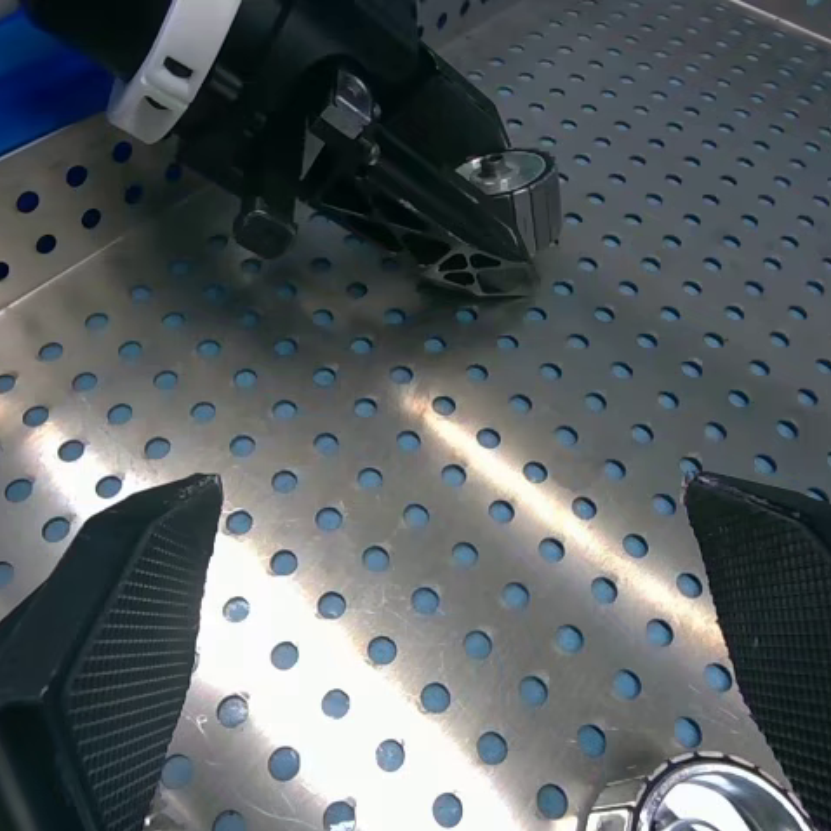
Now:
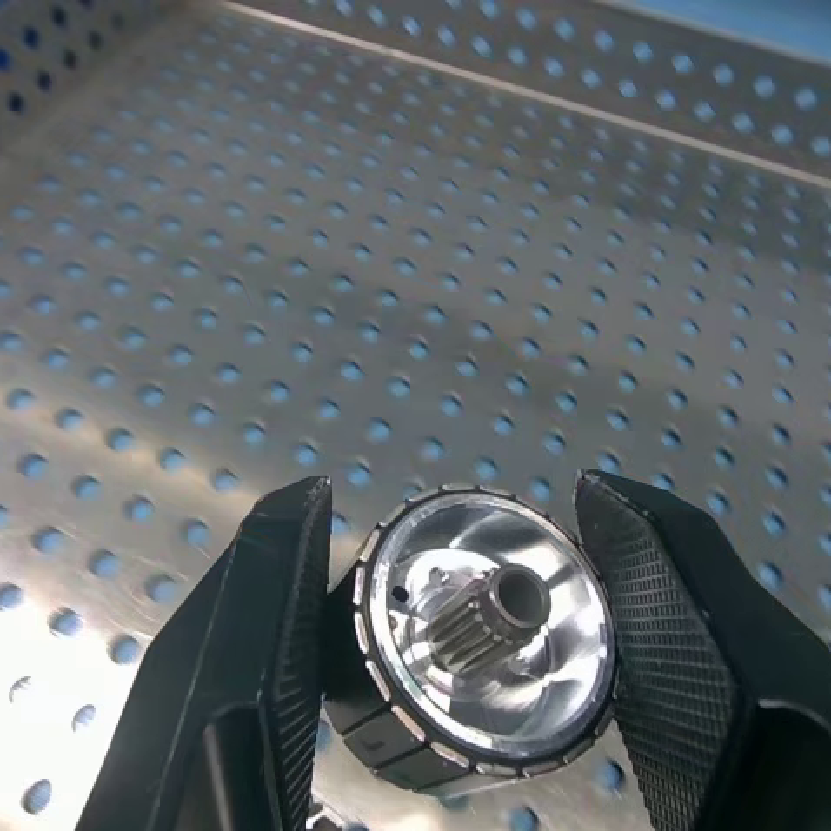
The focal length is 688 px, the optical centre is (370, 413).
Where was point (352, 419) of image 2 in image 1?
[694, 261]
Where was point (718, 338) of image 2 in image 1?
out of view
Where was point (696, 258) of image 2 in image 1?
out of view
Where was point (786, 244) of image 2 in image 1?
out of view
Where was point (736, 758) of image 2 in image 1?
on the gripper
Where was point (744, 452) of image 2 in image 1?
out of view
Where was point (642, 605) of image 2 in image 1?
on the gripper
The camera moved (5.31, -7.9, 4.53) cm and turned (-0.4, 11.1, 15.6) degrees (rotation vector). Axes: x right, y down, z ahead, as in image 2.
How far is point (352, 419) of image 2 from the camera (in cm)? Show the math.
Match in image 1: (694, 261)
Lens distortion: small
Without the rotation = (694, 261) rotated by (0.4, -11.1, -15.6) degrees = (496, 206)
Shift in y = 206 − 419 = -213 px
Pixels from centre = 206 − 413 = -207 px
Depth = (focal length × move down − pixels from centre × move ahead) / shift = (688 × (-7.9) − (-207) × 4.53) / (-213) = (-5435.2 − (-937.71)) / (-213) = -4497.49 / (-213) = 21.1 cm
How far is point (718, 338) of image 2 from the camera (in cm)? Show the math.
Match in image 1: out of view, so can't triangulate
Estimated depth ≈ 24.3 cm
